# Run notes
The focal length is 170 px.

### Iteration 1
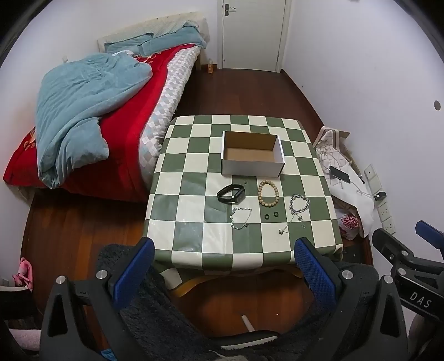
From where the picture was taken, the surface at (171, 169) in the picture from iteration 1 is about 52 cm away.
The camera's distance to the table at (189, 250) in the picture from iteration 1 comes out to 39 cm.

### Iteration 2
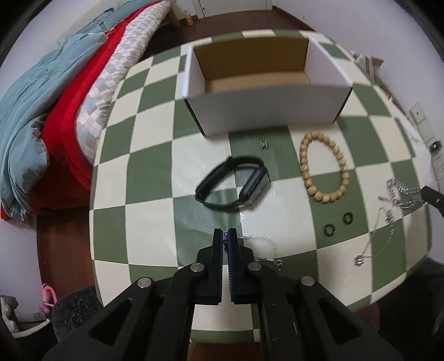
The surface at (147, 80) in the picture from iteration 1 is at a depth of 77 cm.
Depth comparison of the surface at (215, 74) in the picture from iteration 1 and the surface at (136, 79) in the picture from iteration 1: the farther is the surface at (215, 74) in the picture from iteration 1.
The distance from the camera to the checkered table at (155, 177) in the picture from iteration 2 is 20 cm.
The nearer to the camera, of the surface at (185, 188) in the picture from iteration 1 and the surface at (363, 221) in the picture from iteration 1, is the surface at (185, 188) in the picture from iteration 1.
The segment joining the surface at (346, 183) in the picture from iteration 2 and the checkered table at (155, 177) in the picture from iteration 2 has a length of 23 cm.
